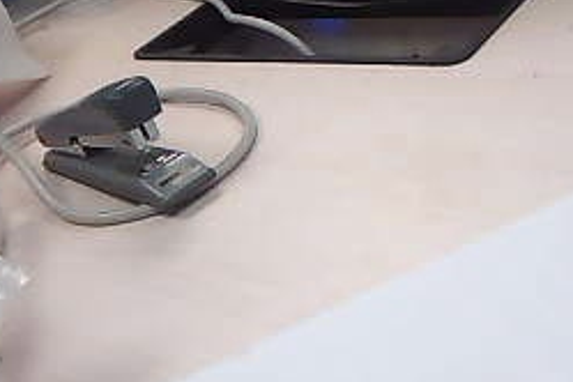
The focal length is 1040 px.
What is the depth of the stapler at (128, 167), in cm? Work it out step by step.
True size ≈ 7.0 cm
Opposite edges: (80, 101), (160, 211)
Size in the image = √((160 − 80)² + (211 − 101)²) = 136 px
Distance = focal length × true size / size in the image = 1040 × 7.0 / 136 = 53.5 cm
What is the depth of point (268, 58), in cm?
65.3
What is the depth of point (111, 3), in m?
0.853
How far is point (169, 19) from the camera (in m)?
0.778
